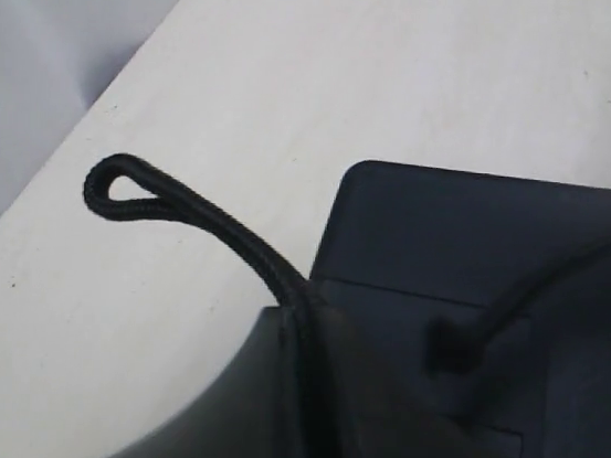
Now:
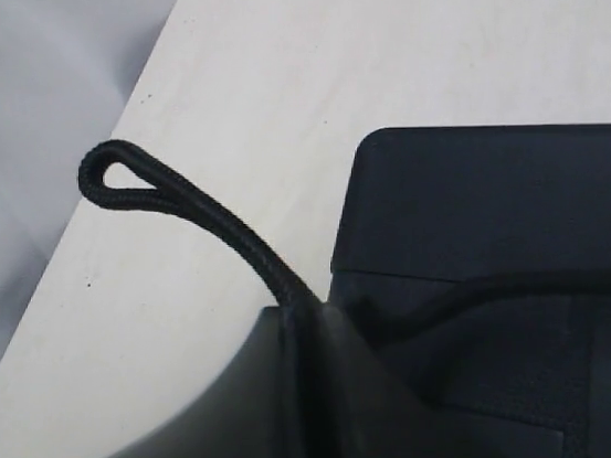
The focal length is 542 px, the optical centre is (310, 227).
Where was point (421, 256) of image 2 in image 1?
[401, 273]
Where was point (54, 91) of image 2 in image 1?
[20, 81]
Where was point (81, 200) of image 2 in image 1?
[20, 196]
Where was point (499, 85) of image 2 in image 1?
[457, 153]
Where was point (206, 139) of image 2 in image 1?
[171, 157]
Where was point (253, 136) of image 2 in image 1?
[221, 161]
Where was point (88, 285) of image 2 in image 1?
[13, 285]
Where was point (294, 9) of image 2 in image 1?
[274, 58]
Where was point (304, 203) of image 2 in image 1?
[267, 229]
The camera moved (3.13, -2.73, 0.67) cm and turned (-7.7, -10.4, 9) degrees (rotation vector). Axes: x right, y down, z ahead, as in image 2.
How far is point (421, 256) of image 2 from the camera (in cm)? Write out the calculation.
Same point in image 1: (401, 273)
Lens distortion: small
With the camera's turn undone = (401, 273) rotated by (7.7, 10.4, -9) degrees = (507, 177)
Shift in x = 507 − 421 = 86 px
Pixels from centre = 507 − 310 = 197 px
Depth = (focal length × move right − pixels from centre × move ahead) ÷ shift = (542 × 3.13 − 197 × 0.67) ÷ 86 = (1696.46 − 131.99) ÷ 86 = 1564.47 ÷ 86 = 18.2 cm
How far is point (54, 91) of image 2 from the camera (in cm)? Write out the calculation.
Same point in image 1: (20, 81)
Lens distortion: small
With the camera's turn undone = (20, 81) rotated by (7.7, 10.4, -9) degrees = (104, 54)
Shift in x = 104 − 54 = 50 px
Pixels from centre = 104 − 310 = -206 px
Depth = (focal length × move right − pixels from centre × move ahead) ÷ shift = (542 × 3.13 − (-206) × 0.67) ÷ 50 = (1696.46 − (-138.02)) ÷ 50 = 1834.48 ÷ 50 = 36.7 cm
